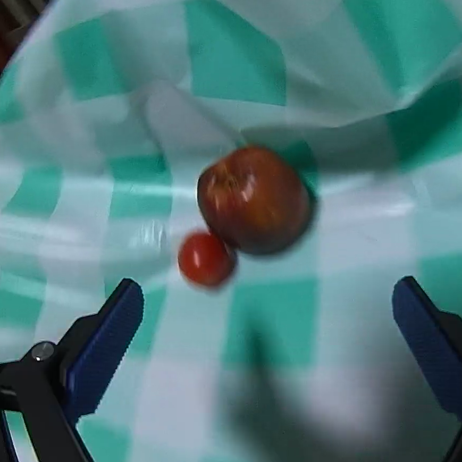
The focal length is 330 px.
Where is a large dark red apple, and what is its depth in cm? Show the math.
Position in the image: (253, 199)
Edge pixels: (226, 155), (282, 249)
Size in pixels = √((282 - 226)² + (249 - 155)²) = 109 px
Physical size ≈ 6.4 cm
Distance from the camera = focal length × physical size / size in pixels = 330 × 6.4 / 109 = 19.4 cm
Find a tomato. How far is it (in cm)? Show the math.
Position in the image: (206, 261)
Edge pixels: (180, 247), (231, 272)
Size in pixels = √((231 - 180)² + (272 - 247)²) = 57 px
Physical size ≈ 3.6 cm
Distance from the camera = focal length × physical size / size in pixels = 330 × 3.6 / 57 = 20.8 cm
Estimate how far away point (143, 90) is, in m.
0.194
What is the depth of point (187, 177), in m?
0.243
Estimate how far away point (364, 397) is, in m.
0.128
